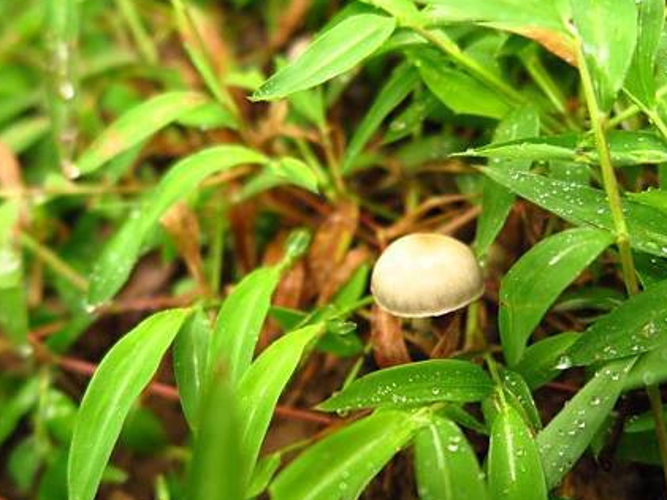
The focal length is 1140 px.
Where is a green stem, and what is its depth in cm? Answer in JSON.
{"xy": [632, 280], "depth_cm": 19.5}
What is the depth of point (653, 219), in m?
0.196
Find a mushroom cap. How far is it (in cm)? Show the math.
Location: (426, 276)
Edges: (373, 282), (480, 271)
Span in pixels = sqrt((480 - 373)^2 + (282 - 271)^2) = 108 px
Physical span: about 2.1 cm
Depth = focal length * physical span / span in pixels = 1140 * 2.1 / 108 = 22.2 cm
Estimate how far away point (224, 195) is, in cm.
28.4
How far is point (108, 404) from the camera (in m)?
0.204
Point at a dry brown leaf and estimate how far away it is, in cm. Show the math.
Location: (187, 239)
Edges: (175, 204), (205, 295)
Span in pixels = sqrt((205 - 175)^2 + (295 - 204)^2) = 96 px
Physical span: about 2.2 cm
Depth = focal length * physical span / span in pixels = 1140 * 2.2 / 96 = 26.1 cm
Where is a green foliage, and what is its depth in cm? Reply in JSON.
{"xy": [113, 405], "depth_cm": 20.3}
